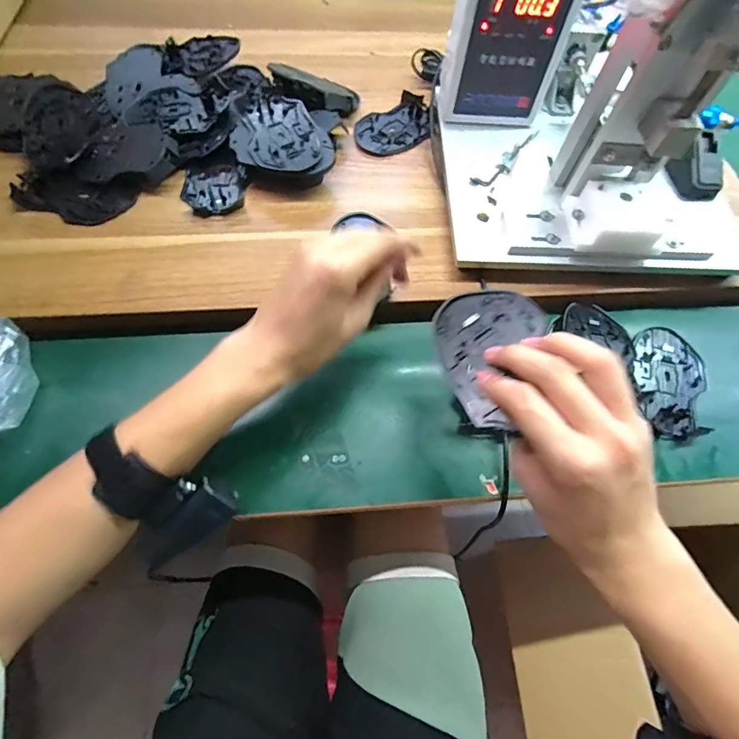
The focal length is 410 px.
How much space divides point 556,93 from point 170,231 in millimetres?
477

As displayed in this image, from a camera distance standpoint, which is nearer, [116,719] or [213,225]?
[213,225]

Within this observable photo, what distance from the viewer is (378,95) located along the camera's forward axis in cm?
54.2

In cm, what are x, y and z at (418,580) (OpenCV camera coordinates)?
(5.0, 21.7, 42.3)

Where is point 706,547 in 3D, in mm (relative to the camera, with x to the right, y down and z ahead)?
(653, 345, 794)

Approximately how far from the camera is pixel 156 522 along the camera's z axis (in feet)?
0.93

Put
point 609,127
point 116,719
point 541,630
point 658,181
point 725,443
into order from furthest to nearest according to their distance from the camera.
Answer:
point 116,719 > point 541,630 > point 658,181 > point 725,443 > point 609,127

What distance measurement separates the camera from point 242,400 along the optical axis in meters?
0.28

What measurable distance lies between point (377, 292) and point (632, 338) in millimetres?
293

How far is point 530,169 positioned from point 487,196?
7.3cm

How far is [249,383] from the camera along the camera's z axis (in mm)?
279

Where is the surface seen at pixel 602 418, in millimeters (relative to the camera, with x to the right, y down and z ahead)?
(121, 26, 213)

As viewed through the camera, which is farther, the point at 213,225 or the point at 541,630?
the point at 541,630

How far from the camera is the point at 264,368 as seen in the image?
0.914ft

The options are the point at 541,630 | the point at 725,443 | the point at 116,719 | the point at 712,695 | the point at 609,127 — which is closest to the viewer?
the point at 712,695

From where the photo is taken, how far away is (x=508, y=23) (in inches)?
15.55

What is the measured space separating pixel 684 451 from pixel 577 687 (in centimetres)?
43.5

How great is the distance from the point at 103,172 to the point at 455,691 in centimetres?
62.8

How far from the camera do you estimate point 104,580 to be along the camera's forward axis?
88.2 centimetres

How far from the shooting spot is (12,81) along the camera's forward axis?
45.7 cm

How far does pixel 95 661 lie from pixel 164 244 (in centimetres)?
95.2

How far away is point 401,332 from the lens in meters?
0.41

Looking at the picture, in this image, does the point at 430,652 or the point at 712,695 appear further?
the point at 430,652
